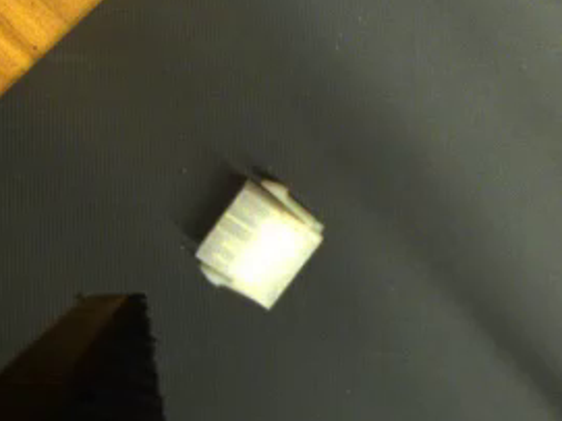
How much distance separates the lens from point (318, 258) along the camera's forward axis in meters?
0.289

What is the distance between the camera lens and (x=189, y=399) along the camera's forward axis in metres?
0.296

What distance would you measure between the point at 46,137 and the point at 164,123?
0.086 ft

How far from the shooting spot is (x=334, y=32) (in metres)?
0.275

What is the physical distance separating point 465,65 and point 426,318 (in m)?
0.060

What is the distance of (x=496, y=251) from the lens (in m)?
0.286

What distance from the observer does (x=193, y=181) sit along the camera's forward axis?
28.5 centimetres

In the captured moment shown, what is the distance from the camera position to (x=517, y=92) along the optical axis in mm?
276

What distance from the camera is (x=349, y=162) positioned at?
282 mm

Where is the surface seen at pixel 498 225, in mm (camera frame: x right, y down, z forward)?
(50, 3, 285)

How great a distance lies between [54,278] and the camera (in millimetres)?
292

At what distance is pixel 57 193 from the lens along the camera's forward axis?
0.287m

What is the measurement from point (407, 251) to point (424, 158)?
0.88 inches

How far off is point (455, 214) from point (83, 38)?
0.298 feet

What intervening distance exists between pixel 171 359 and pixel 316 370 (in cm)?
3.3

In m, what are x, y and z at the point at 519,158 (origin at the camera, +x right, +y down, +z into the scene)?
(0.054, -0.012, 0.281)

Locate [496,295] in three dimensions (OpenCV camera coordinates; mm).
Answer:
(50, 20, 289)
